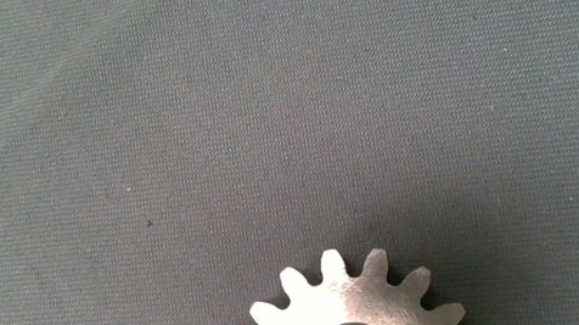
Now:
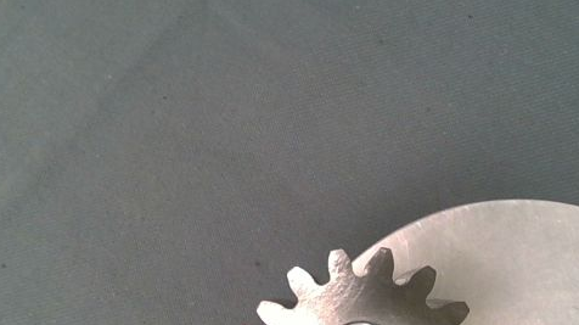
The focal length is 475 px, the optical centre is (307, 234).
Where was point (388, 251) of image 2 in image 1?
moved
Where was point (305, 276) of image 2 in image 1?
moved
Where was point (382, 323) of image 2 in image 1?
moved
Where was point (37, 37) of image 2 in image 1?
out of view
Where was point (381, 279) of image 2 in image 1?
moved
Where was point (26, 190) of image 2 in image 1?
out of view
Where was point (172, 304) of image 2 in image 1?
out of view
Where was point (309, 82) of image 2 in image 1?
out of view
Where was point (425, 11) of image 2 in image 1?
out of view
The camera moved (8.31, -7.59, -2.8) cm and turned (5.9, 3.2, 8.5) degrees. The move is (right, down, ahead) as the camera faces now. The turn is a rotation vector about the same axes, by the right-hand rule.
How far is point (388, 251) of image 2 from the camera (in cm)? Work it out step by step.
In image 1: it moved, so can't triangulate
Depth by eye ≈ 8.2 cm
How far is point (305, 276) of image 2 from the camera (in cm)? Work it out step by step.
In image 1: it moved, so can't triangulate
Depth by eye ≈ 8.2 cm
